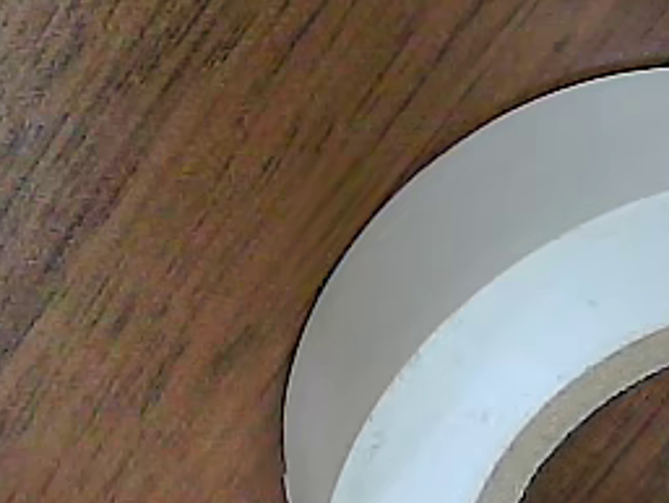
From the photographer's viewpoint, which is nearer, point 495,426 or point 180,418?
point 495,426

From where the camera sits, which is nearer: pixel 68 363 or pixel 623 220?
pixel 623 220

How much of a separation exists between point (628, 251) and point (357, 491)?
0.050 metres

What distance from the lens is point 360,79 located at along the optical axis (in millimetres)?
104

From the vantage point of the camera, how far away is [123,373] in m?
0.117

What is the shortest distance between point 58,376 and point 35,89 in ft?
0.155

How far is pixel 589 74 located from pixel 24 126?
89 mm

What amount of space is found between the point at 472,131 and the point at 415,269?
1.13 inches

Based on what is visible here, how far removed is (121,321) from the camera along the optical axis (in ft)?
0.376

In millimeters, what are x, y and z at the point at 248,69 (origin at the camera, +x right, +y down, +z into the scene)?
(-13, -28, 104)

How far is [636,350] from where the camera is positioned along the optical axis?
0.084m

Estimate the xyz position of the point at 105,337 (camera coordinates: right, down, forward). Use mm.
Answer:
(-38, 15, 115)

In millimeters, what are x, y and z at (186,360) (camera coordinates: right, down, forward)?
(-25, 20, 116)

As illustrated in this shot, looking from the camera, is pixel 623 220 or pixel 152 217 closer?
pixel 623 220

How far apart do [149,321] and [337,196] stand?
3.8 centimetres

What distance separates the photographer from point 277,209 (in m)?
0.110

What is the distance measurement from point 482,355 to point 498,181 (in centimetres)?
2.6

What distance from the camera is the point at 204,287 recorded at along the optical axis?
0.113 m

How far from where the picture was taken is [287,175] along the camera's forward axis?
10.8 cm

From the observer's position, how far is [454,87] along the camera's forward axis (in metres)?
0.104

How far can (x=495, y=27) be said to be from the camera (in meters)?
0.102
